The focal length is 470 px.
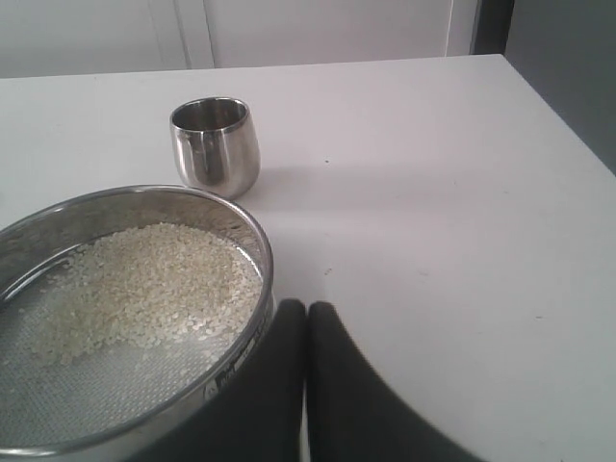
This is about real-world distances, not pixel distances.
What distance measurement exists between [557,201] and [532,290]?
4.58 inches

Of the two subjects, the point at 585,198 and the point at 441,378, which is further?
the point at 585,198

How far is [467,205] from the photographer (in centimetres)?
41.2

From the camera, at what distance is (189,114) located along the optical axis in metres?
0.431

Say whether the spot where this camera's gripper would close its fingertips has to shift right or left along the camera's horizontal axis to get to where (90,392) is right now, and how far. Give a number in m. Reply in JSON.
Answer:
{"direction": "left", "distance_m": 0.125}

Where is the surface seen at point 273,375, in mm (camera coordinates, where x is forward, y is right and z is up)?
(82, -6, -28)

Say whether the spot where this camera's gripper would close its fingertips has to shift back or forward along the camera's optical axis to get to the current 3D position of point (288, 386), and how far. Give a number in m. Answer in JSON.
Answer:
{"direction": "back", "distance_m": 0.041}

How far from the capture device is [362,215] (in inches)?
16.13

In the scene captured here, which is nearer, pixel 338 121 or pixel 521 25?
pixel 338 121

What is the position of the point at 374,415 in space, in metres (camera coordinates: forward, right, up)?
(0.071, 0.010, -0.030)

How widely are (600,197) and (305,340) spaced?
1.329 feet

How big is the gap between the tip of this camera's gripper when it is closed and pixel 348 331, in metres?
0.198

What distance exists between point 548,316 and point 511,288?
29mm

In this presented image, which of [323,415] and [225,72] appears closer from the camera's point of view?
[323,415]

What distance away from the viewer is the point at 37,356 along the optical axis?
0.298 m

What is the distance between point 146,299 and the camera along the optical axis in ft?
1.056

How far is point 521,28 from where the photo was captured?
36.96 inches

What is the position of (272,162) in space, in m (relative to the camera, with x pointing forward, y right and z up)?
(0.490, -0.035, 0.050)

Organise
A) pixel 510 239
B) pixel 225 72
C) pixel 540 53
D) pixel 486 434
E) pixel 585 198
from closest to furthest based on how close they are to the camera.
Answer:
pixel 486 434 → pixel 510 239 → pixel 585 198 → pixel 225 72 → pixel 540 53

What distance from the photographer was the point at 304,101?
0.604 metres

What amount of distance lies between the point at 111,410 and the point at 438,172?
1.101ft

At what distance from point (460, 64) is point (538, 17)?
30.0cm

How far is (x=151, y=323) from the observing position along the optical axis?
311 mm

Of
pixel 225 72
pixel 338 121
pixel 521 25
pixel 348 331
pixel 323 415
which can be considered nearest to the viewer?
pixel 323 415

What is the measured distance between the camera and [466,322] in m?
0.312

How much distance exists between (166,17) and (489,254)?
38.64 inches

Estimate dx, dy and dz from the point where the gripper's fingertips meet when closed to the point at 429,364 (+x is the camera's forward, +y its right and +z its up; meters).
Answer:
(0.169, 0.075, -0.061)
